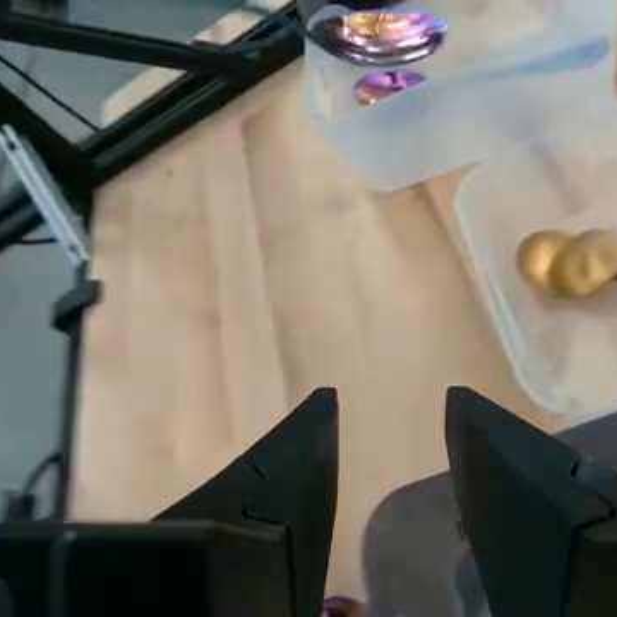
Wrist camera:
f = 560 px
Query: To make the centring error on the gold spoon at (569, 266) worse, should the camera be rotated right or left?
A: right
B: left
Result: B
Query: Which answer, right or left, is the true side of the gripper where the gold spoon at (569, 266) sits in the camera view?
A: left
B: right
Result: B
